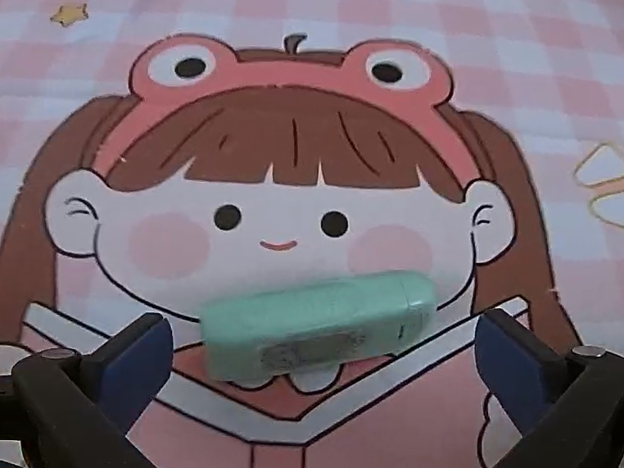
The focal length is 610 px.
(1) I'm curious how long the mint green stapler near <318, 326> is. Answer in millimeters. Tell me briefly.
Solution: Around 67 mm, longest side.
